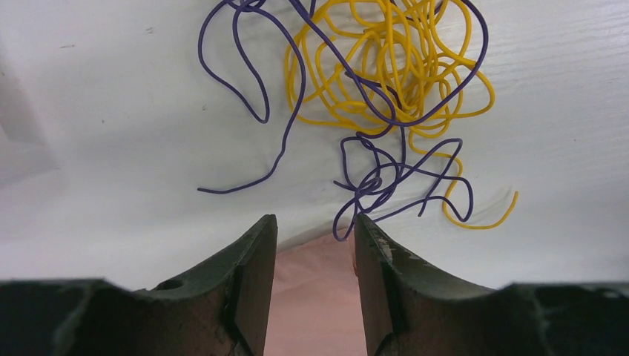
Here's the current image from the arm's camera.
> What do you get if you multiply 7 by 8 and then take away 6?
50
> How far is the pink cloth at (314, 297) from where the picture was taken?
about 0.224 metres
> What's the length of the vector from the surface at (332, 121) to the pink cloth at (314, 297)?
about 0.125 metres
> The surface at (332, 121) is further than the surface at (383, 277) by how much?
about 0.096 metres
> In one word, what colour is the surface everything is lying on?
White
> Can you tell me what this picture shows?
Two dark gripper fingers reach over a pale surface where tangled purple and yellow cords lie near a flat pink item.
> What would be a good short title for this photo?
Tangled Purple and Yellow Cords
